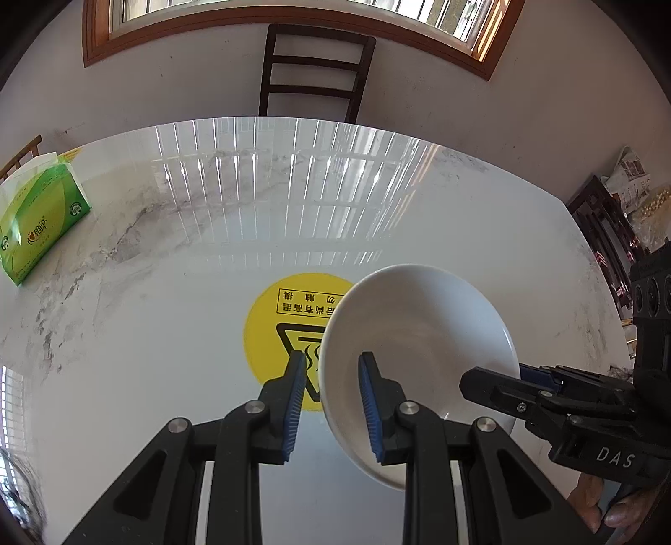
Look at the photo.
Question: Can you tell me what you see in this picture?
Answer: I see black grippers around a white bowl over a shiny white table with a round warning sticker, and a dark chair beneath a window beyond it.

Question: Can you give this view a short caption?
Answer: A white bowl tilted between gripper jaws above a glossy marble-look table.

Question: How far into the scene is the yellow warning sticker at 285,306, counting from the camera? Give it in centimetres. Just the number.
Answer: 17.6

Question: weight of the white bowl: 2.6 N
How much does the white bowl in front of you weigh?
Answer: The white bowl weighs 2.6 N.

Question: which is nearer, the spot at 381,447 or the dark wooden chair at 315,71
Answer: spot at 381,447

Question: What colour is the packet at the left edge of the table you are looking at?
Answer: The packet is green.

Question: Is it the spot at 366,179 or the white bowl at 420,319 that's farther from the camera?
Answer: spot at 366,179

